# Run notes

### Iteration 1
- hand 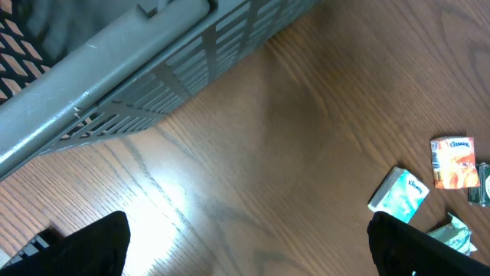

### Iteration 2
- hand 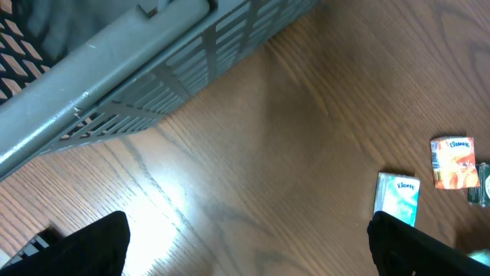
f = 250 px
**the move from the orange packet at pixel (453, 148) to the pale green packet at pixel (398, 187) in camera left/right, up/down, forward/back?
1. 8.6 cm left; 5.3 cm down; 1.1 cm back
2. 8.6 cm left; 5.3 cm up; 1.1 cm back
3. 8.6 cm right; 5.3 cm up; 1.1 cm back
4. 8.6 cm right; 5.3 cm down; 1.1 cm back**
1. 8.6 cm left; 5.3 cm down; 1.1 cm back

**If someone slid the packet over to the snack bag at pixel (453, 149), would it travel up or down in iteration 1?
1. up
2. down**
1. up

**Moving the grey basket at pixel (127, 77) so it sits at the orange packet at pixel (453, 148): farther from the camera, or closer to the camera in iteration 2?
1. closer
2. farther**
2. farther

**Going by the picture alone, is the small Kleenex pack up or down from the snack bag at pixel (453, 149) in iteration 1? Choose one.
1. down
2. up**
1. down

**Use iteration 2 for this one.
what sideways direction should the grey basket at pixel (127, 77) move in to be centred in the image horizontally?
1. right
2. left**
1. right

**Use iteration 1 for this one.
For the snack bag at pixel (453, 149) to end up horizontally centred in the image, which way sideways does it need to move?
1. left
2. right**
1. left

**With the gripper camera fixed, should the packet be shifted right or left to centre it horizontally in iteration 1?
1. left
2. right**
1. left

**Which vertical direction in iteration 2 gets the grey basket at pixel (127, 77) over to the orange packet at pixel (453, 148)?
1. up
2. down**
2. down

